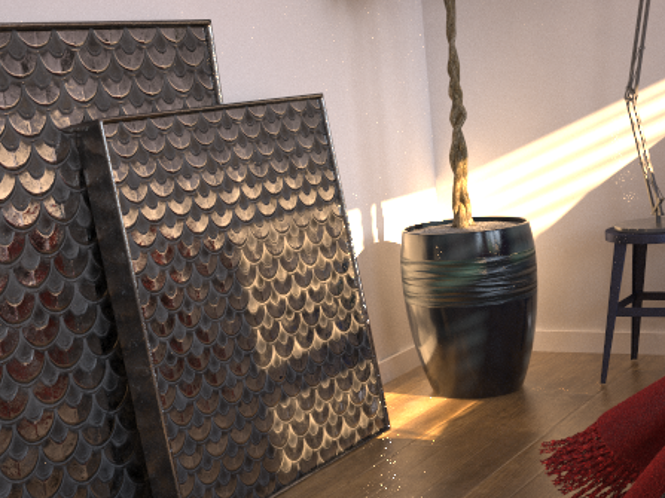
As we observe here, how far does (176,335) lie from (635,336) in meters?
1.96

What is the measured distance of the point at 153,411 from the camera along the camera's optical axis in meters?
3.06

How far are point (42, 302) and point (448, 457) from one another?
1.27 m

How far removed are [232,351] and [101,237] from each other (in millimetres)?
494

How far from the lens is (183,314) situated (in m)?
3.19

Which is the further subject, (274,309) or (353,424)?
(353,424)

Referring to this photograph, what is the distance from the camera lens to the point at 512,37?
4.69 metres

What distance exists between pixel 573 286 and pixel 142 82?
6.72ft

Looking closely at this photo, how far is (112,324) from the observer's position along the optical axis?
3113mm

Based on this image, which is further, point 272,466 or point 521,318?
point 521,318

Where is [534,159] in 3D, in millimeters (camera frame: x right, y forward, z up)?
(722, 4723, 319)

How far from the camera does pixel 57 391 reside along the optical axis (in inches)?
116

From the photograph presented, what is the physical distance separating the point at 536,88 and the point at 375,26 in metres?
0.62

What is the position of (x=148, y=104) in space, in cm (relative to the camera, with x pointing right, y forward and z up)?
(-46, 329, 36)

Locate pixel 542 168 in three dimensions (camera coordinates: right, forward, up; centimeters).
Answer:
(75, 472, 29)

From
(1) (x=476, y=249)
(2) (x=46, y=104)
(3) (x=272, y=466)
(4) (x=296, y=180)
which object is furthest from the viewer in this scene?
(1) (x=476, y=249)

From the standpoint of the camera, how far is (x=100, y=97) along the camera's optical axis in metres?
3.14

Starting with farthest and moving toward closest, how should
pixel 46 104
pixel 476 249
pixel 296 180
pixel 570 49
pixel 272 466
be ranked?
pixel 570 49, pixel 476 249, pixel 296 180, pixel 272 466, pixel 46 104

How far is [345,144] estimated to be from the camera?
4345 millimetres

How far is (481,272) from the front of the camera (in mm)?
4083

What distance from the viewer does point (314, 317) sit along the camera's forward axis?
3694 millimetres

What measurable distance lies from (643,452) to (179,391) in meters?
1.11

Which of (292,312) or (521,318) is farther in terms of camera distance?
(521,318)
